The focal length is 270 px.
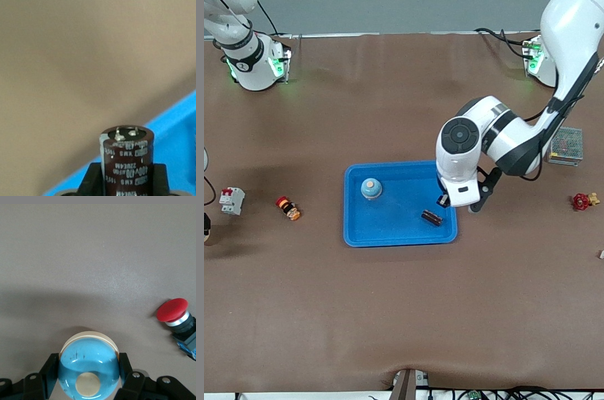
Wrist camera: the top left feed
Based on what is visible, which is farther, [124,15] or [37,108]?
[37,108]

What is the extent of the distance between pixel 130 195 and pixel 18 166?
208mm

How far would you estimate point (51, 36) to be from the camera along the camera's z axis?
286mm

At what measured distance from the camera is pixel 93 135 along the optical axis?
29.0 centimetres

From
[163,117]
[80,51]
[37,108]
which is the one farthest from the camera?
[37,108]

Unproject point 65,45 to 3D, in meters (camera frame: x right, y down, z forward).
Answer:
(-0.033, -0.054, 0.283)

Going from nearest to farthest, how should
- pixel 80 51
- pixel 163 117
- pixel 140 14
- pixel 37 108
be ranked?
pixel 163 117, pixel 140 14, pixel 80 51, pixel 37 108

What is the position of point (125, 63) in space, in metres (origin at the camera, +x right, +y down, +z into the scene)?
(0.028, -0.036, 0.268)

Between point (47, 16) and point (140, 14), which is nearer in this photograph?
point (140, 14)

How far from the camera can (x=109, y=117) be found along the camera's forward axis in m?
0.282

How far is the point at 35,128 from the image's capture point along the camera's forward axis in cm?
30.7

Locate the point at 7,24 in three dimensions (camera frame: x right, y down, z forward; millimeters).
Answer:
(-93, -78, 297)

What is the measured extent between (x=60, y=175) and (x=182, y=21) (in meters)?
0.210

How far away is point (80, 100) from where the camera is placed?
0.288 m

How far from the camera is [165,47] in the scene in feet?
0.836

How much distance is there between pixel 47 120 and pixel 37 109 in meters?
0.016

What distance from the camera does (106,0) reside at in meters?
0.264

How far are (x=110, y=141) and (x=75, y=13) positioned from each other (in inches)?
6.86

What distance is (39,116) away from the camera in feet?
0.995

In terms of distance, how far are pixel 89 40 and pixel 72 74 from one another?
0.132 ft

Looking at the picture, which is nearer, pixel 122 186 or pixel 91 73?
pixel 122 186

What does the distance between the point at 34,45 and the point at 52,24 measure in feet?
0.098

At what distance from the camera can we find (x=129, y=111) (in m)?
0.275
